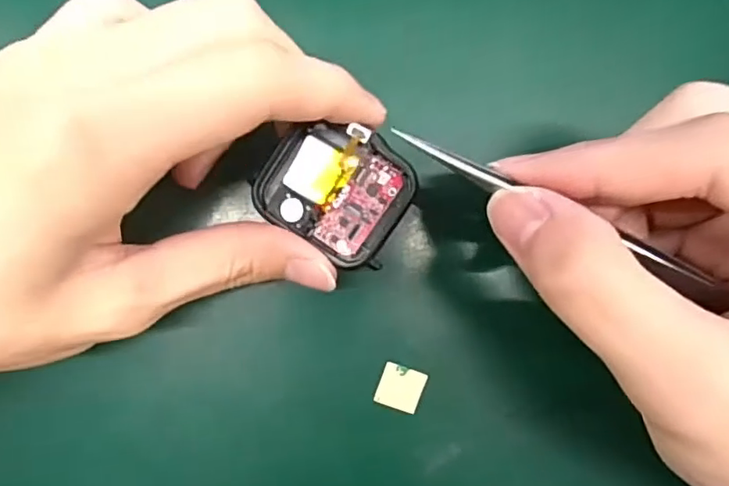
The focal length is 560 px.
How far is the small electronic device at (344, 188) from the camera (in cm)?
16.9
